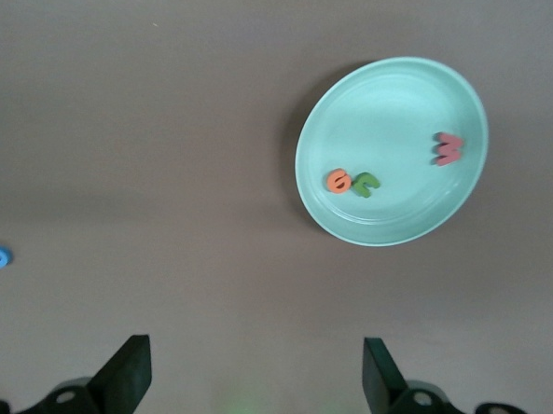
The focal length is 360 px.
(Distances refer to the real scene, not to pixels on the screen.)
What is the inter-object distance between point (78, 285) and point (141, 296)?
0.074 metres

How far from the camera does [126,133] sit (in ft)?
1.192

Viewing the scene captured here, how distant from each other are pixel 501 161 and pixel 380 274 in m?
0.192

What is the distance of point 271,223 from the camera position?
41.7cm

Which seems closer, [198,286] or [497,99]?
[497,99]

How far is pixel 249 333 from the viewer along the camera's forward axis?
0.486m

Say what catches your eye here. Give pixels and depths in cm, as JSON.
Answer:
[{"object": "green plate", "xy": [394, 110], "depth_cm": 36.5}]

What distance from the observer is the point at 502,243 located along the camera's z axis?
0.449 meters

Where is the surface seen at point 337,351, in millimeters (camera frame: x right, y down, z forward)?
(87, 208, 511)

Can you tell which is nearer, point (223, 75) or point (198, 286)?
point (223, 75)

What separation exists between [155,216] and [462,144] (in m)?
0.341

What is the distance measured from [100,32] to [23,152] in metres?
0.146

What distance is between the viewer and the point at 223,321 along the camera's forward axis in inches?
18.68

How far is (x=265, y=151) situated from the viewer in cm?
38.0

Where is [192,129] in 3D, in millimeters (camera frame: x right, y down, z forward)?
(-84, -78, 366)

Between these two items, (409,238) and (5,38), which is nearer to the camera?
(5,38)

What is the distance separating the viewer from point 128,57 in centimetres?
33.4

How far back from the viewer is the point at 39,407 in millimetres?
103
